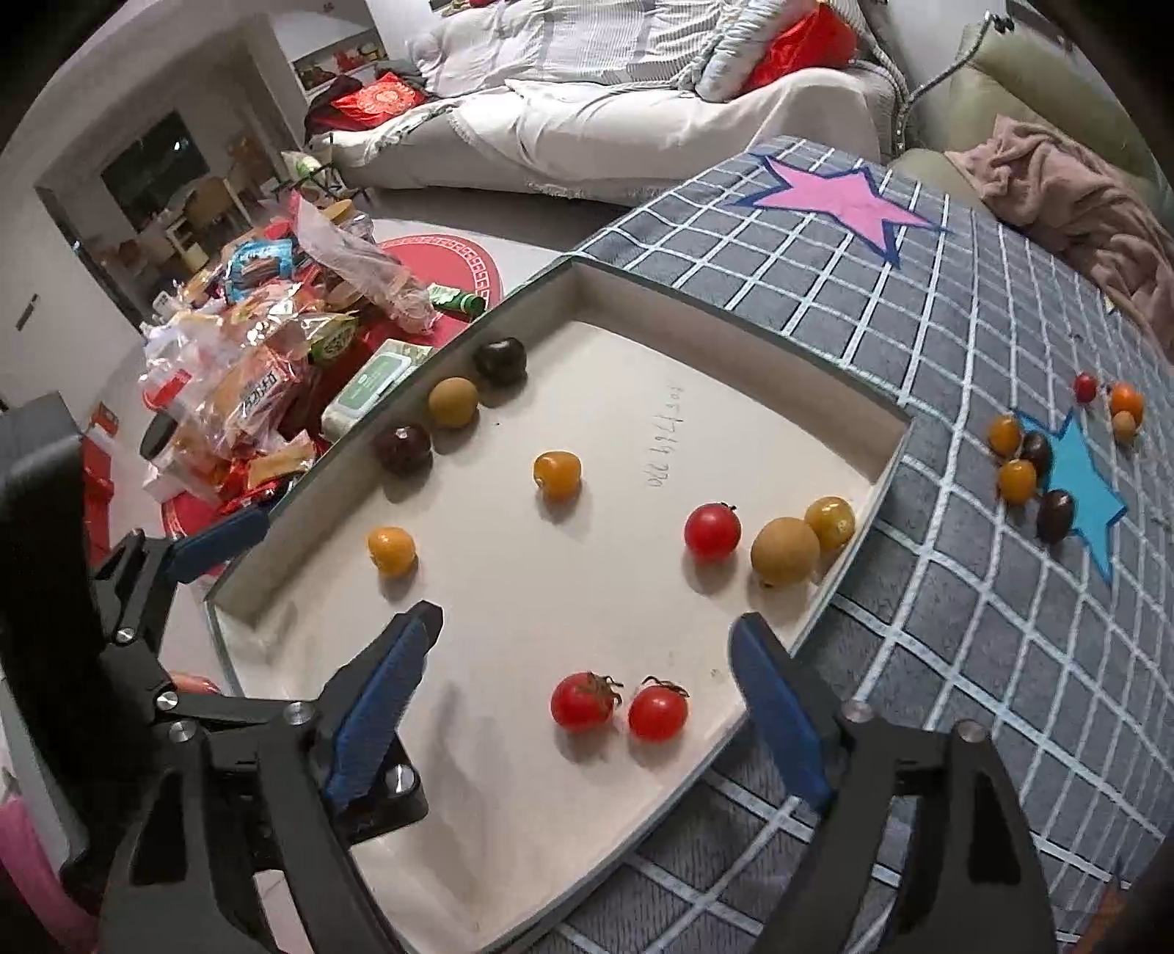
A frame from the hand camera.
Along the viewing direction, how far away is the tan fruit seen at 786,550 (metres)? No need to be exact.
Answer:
Estimated at 0.15 metres.
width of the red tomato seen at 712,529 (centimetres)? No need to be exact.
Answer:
2 centimetres wide.
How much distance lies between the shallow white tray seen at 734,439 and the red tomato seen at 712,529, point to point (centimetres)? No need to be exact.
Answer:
It comes to 6 centimetres.
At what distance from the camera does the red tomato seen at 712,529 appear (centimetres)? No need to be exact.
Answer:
Approximately 16 centimetres.
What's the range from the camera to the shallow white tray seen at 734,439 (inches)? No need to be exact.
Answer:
The depth is 8 inches.
